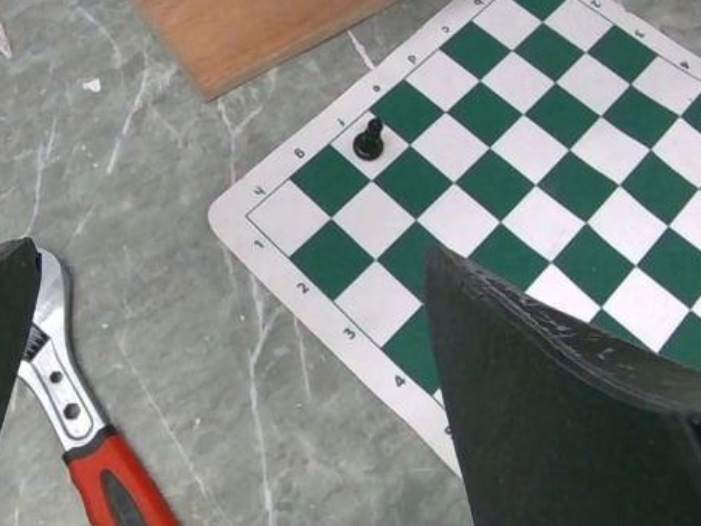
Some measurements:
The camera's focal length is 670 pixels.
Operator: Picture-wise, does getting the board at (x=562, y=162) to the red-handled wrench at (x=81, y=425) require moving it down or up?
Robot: down
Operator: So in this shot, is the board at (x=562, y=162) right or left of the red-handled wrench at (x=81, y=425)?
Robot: right
